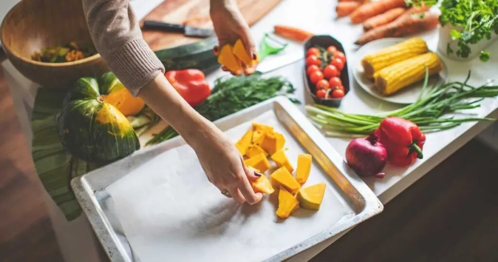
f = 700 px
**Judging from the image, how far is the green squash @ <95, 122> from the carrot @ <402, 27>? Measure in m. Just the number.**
0.888

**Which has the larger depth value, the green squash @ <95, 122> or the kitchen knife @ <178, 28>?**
kitchen knife

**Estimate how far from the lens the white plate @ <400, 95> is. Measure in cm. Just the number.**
180.4

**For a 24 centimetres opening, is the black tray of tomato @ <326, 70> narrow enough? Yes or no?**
Yes.

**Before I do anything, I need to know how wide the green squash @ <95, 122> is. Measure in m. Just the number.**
0.198

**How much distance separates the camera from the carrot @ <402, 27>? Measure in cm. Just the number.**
194.2

